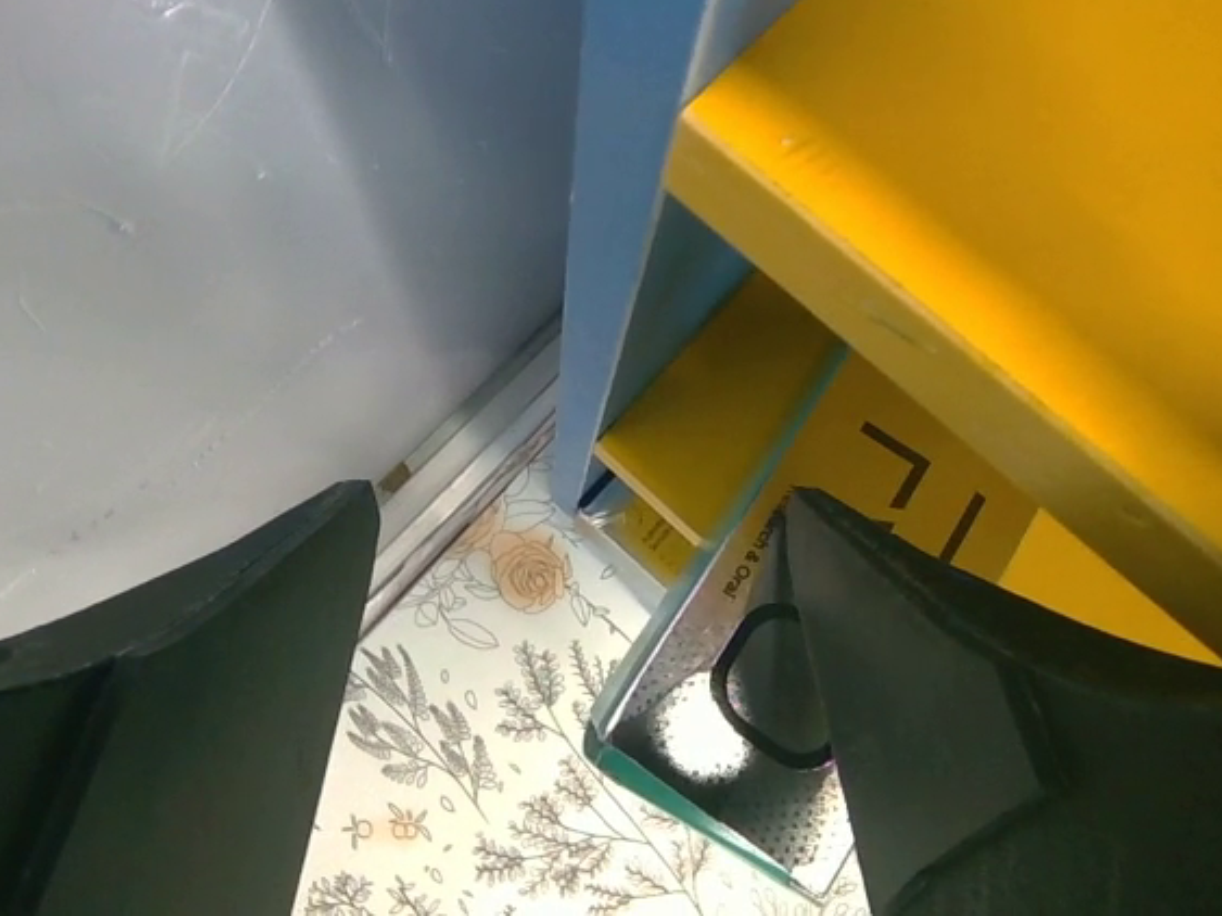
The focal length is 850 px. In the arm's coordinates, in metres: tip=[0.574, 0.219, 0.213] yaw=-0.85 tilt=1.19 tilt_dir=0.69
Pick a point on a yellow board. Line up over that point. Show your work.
Yellow board: pixel (1006, 150)
Spot straight below the gripper: (542, 598)
Gap right in the picture ~ 0.029 m
Gap up in the picture ~ 0.013 m
Picture right, in the arm's axes = (cos(yaw), sin(yaw)) = (cos(-0.85), sin(-0.85)) = (0.660, -0.751)
Picture up, in the arm's axes = (-sin(yaw), cos(yaw)) = (0.751, 0.660)
Move = gap right * picture right + gap up * picture up = 0.029 * (0.660, -0.751) + 0.013 * (0.751, 0.660) = (0.029, -0.013) m
Goal = tip + move = (0.574, 0.219) + (0.029, -0.013) = (0.603, 0.206) m
Distance to move = sqrt(0.029**2 + (-0.013)**2) = 0.032 m
Already lined up (within 0.02 m)? 0.032 >= 0.02, so no
